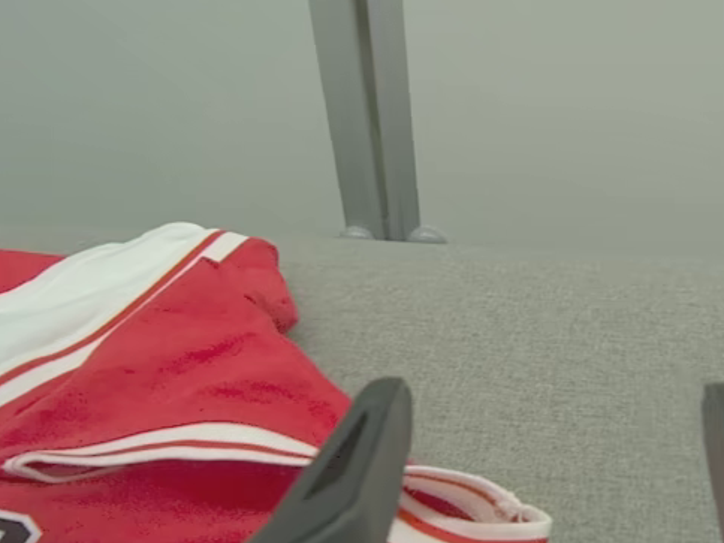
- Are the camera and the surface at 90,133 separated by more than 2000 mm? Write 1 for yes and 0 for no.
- 0
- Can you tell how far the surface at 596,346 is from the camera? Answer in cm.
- 30.2 cm
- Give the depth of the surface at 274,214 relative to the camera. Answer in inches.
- 30.7 in
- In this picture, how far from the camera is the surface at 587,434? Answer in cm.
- 25.2 cm
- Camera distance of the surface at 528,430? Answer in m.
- 0.257 m
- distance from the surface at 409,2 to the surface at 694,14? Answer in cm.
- 23.8 cm
